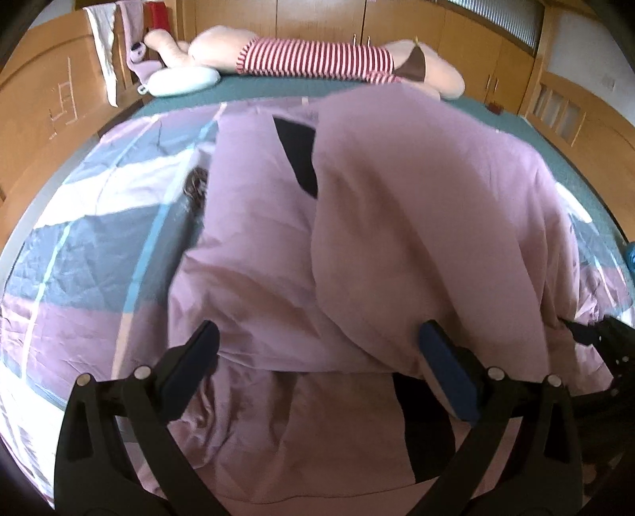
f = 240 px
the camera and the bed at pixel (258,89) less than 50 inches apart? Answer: Yes.
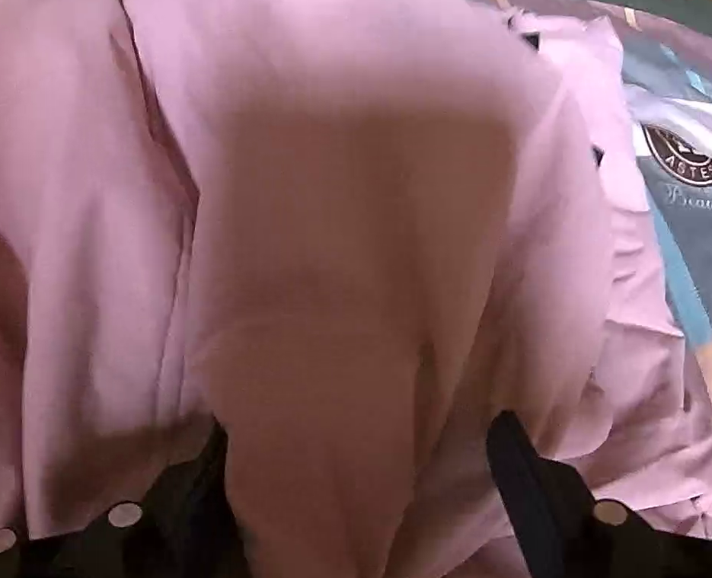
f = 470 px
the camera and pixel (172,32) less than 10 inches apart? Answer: Yes.
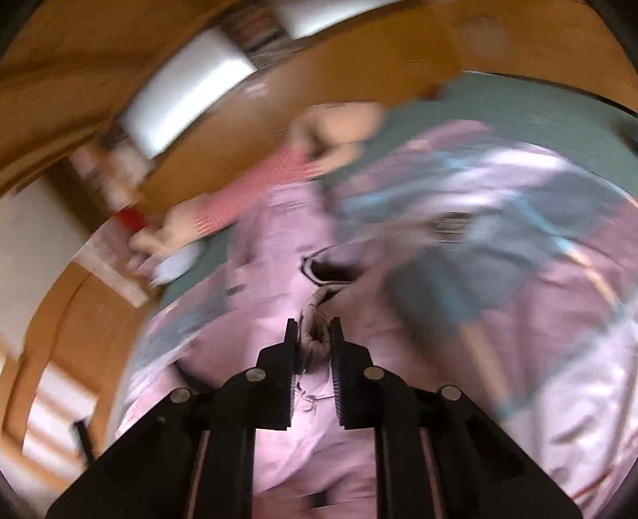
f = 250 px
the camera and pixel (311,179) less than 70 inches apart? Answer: Yes.
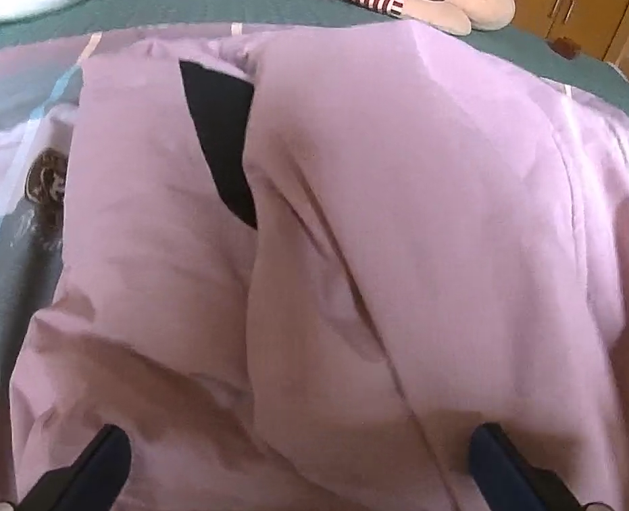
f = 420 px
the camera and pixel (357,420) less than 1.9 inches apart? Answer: No.
